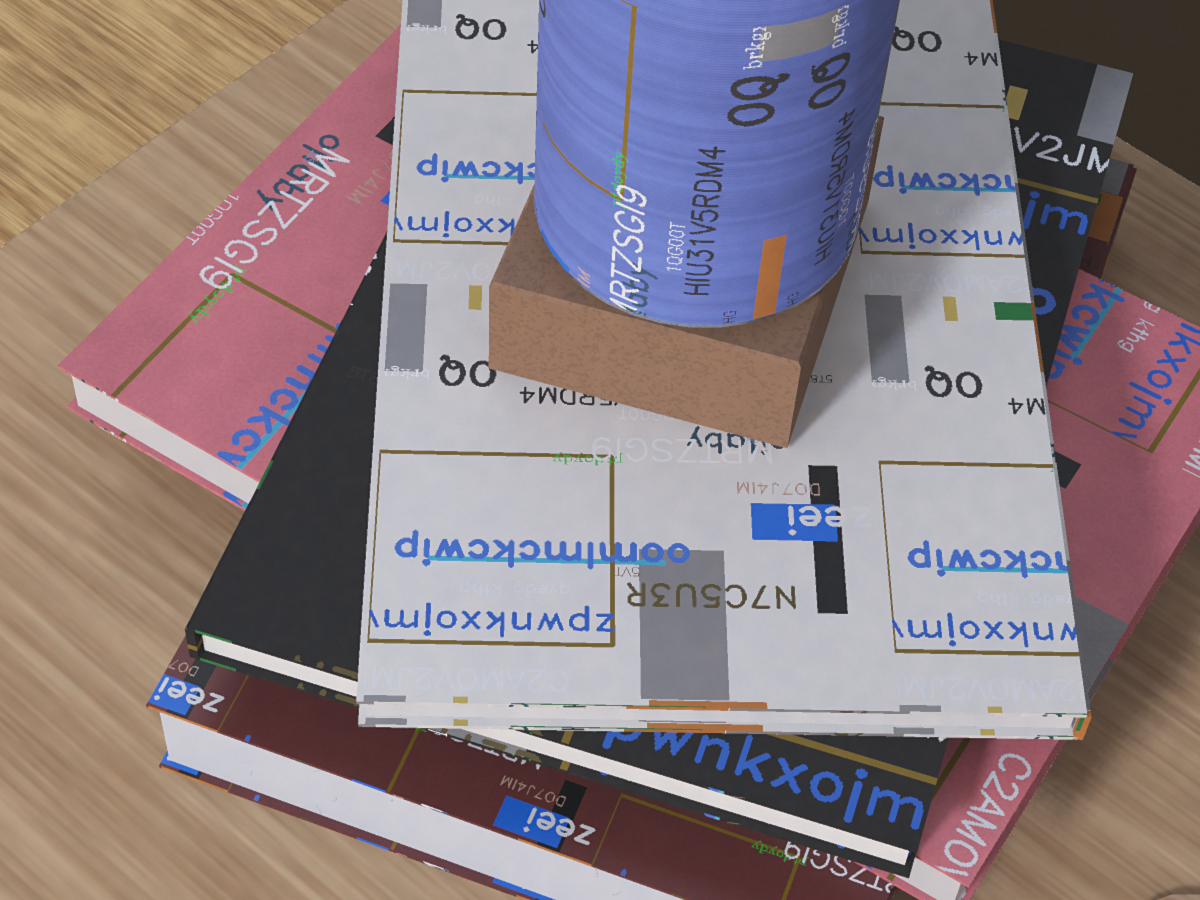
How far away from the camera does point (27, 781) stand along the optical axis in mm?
524

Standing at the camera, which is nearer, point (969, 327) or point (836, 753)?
point (836, 753)

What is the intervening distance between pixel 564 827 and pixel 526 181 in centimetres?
14.5

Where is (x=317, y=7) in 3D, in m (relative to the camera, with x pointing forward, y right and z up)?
(1.656, -0.190, 0.297)

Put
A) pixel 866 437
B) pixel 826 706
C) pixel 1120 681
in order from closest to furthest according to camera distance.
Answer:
1. pixel 826 706
2. pixel 866 437
3. pixel 1120 681

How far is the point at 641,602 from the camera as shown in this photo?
0.482 m

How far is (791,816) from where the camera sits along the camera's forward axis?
1.548 feet

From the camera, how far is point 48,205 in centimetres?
154.3

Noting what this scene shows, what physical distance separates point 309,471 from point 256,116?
16.3 centimetres

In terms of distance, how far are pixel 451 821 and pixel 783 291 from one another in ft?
0.416

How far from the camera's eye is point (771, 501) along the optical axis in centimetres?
49.7

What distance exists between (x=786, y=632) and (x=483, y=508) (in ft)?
0.216

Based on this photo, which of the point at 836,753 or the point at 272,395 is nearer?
the point at 836,753

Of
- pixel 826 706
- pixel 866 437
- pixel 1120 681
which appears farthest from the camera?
pixel 1120 681

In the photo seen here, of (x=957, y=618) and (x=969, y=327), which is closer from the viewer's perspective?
(x=957, y=618)

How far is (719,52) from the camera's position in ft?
1.384

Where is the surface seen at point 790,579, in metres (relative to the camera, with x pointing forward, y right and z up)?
(0.486, 0.038, -0.026)

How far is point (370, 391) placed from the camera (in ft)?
1.713

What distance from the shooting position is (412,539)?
489 mm

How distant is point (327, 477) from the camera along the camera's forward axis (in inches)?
20.02

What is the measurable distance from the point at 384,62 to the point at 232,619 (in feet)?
0.553

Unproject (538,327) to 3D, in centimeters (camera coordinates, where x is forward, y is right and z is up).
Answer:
(49.8, -1.2, 2.5)

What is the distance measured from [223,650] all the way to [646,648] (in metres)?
0.086
